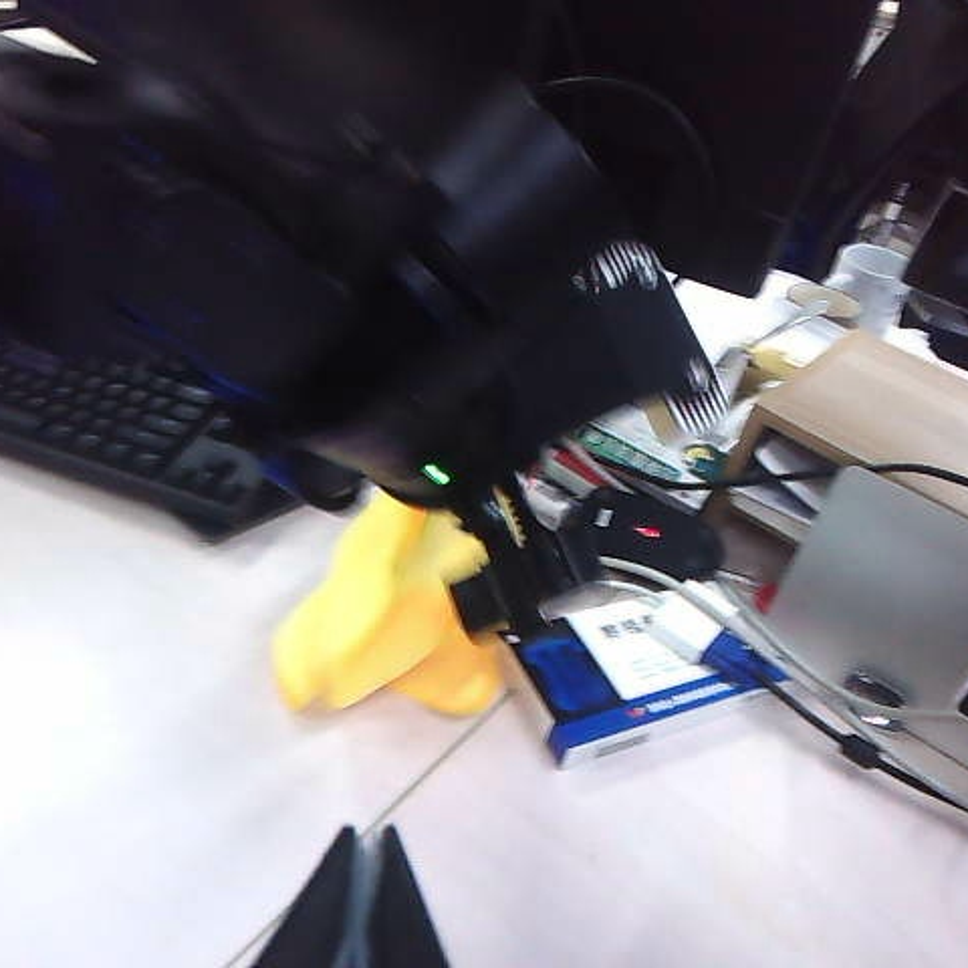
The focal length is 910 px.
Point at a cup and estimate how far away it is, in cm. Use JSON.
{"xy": [868, 271], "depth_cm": 98.8}
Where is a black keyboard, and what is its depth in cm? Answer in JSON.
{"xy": [142, 432], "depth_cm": 68.7}
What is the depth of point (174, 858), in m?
0.482
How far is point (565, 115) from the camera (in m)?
0.674
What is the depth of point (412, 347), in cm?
24.6
